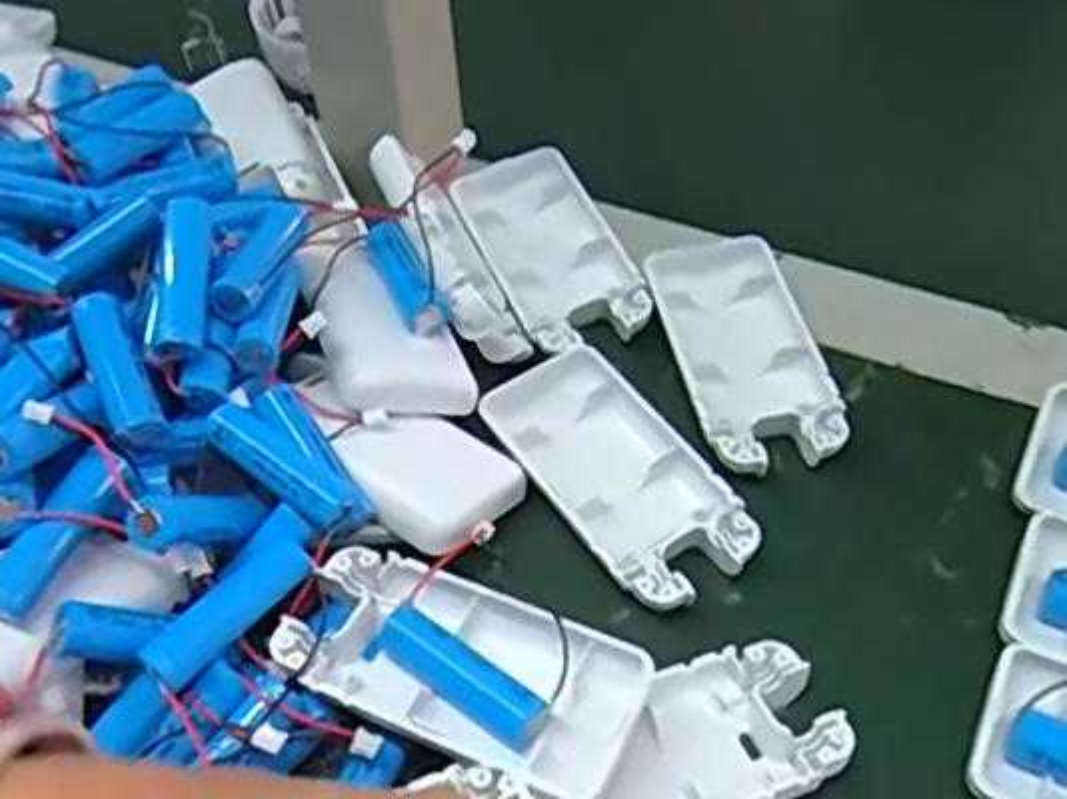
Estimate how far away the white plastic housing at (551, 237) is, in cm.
41.1
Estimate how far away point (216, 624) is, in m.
0.296
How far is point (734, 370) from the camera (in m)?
0.372
